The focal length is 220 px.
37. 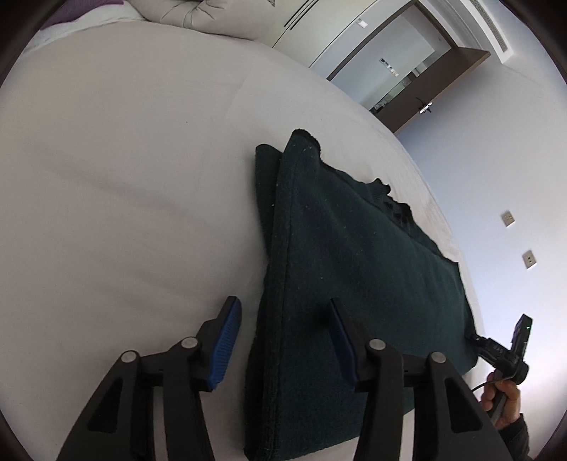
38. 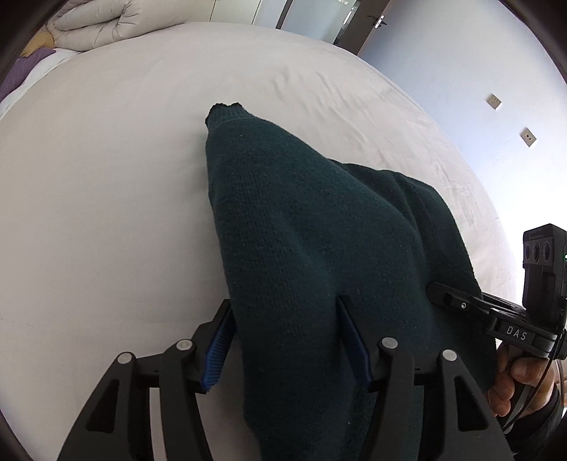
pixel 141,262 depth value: 11 centimetres.
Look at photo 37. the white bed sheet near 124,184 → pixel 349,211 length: 18 centimetres.
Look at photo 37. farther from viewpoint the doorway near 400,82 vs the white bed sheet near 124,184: The doorway.
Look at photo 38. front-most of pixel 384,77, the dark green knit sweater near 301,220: The dark green knit sweater near 301,220.
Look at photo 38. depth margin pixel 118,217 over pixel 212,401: 3 centimetres.
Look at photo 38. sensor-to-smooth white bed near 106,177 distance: 13 centimetres.
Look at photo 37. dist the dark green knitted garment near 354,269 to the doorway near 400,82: 400 centimetres.
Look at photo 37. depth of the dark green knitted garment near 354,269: 15 centimetres.
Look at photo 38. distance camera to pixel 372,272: 13 centimetres.
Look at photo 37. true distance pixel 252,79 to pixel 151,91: 23 centimetres.
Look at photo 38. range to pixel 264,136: 13 centimetres.
